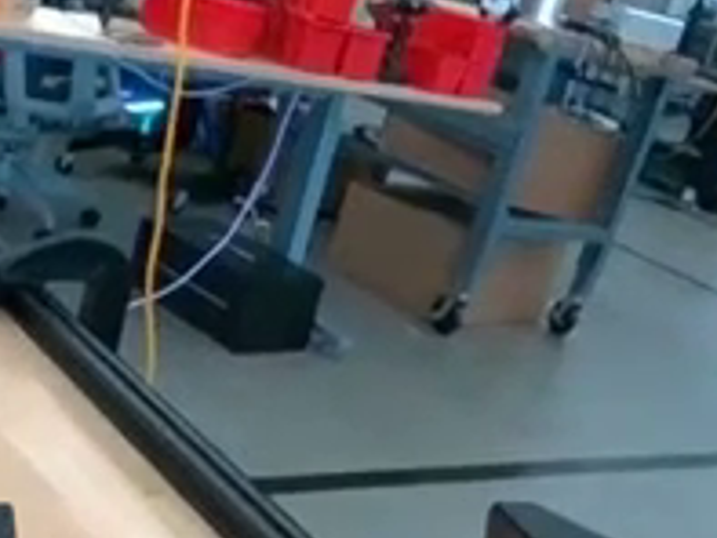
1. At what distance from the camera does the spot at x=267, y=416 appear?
About 2.86 m
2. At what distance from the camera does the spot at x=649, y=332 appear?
About 4.61 m
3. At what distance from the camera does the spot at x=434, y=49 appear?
About 3.19 m
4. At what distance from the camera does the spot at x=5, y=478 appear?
About 0.52 m
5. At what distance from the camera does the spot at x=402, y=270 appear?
About 3.98 m
